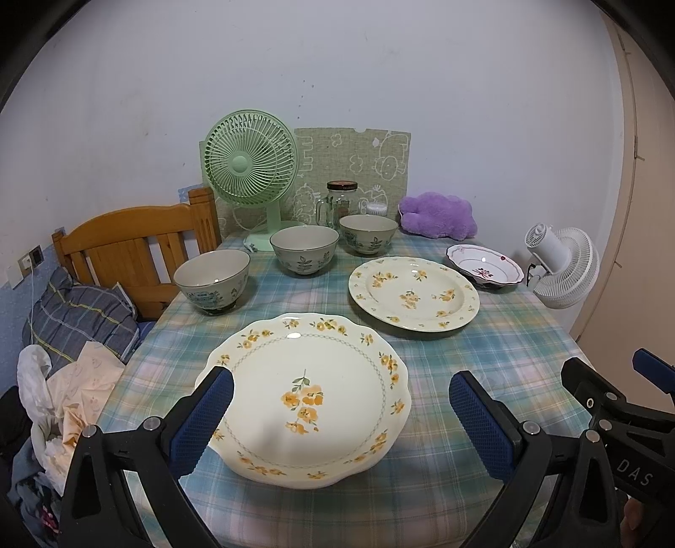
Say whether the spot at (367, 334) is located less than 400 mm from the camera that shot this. yes
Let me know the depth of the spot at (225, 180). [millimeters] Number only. 452
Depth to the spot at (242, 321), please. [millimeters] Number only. 359
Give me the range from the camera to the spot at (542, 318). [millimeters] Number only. 362
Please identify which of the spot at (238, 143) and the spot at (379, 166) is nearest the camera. spot at (238, 143)
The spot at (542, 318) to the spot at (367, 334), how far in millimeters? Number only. 341
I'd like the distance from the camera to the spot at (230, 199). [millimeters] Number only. 500
